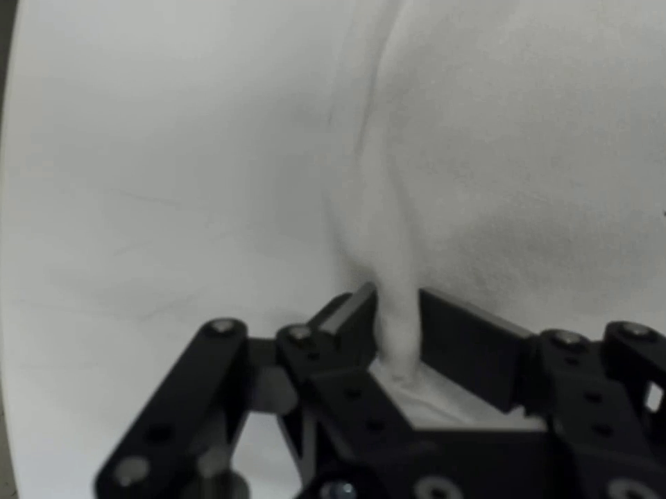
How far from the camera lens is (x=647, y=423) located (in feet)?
0.36

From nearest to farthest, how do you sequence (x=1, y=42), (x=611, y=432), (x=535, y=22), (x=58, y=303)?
(x=611, y=432) < (x=535, y=22) < (x=58, y=303) < (x=1, y=42)

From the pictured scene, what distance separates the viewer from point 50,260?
0.17 metres

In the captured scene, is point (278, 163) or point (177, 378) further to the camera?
point (278, 163)

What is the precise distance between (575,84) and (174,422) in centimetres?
14.0

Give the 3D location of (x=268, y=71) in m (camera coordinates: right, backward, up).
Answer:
(-0.020, -0.158, 0.056)

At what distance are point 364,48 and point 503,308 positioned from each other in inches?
3.60

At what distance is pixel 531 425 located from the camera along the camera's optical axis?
3.63 inches

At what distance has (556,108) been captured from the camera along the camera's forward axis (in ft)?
0.50

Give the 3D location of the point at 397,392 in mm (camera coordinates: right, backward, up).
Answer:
(12, -99, -28)

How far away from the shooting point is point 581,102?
0.500 ft

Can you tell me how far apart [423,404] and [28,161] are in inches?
6.13

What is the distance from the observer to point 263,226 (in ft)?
0.55

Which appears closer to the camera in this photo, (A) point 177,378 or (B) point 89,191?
(A) point 177,378

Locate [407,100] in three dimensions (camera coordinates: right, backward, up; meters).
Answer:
(0.022, -0.156, 0.045)

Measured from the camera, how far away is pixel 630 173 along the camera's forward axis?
15.5 cm

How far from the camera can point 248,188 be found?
165mm

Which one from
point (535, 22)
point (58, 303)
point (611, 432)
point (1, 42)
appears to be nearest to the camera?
point (611, 432)

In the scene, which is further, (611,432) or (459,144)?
(459,144)

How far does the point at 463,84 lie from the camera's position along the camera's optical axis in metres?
0.15

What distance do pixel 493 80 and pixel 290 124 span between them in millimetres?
62

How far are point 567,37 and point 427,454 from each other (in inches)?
4.99

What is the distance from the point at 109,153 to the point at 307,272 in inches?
3.05
